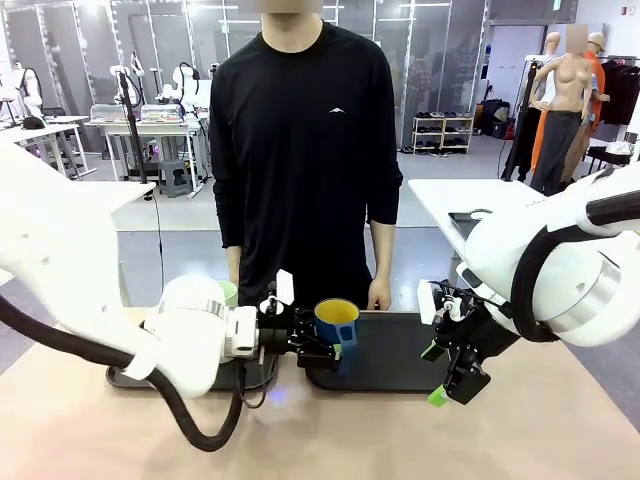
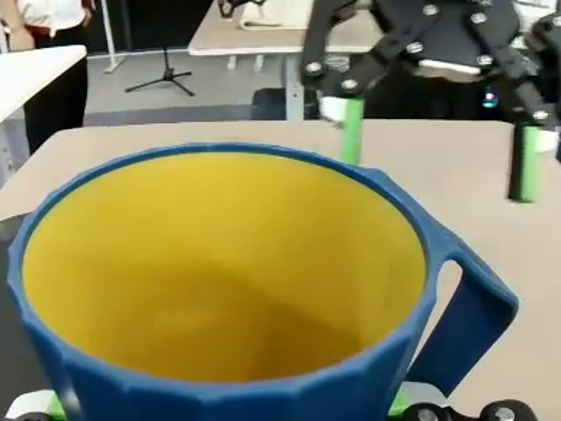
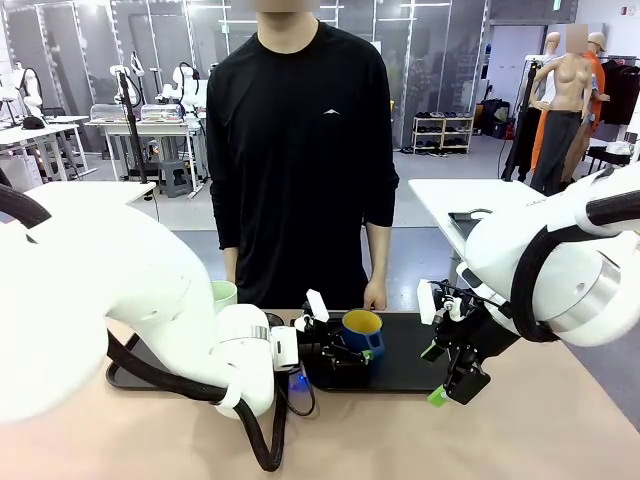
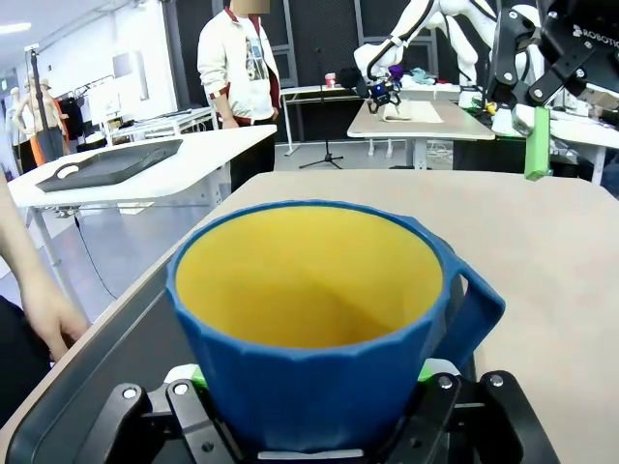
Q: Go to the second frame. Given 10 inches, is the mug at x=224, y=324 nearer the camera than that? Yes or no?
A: yes
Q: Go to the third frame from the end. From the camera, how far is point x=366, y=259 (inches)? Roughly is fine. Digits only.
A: 5
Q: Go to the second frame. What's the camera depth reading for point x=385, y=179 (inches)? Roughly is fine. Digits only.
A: 4
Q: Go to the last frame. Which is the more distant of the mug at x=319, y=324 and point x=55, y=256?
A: point x=55, y=256
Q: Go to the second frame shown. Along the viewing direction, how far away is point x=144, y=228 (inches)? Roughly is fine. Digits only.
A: 5
